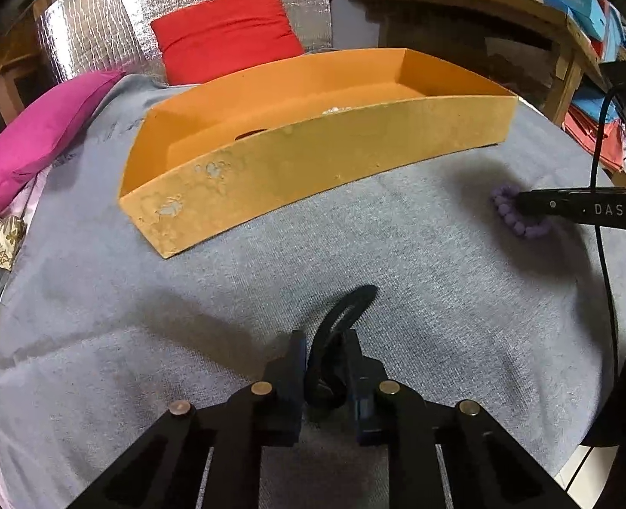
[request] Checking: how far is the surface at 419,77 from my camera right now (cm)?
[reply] 29.9 centimetres.
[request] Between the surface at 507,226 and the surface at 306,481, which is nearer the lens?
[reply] The surface at 306,481.
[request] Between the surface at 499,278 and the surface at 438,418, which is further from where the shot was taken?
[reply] The surface at 499,278.
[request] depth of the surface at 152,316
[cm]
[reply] 14.6 centimetres.
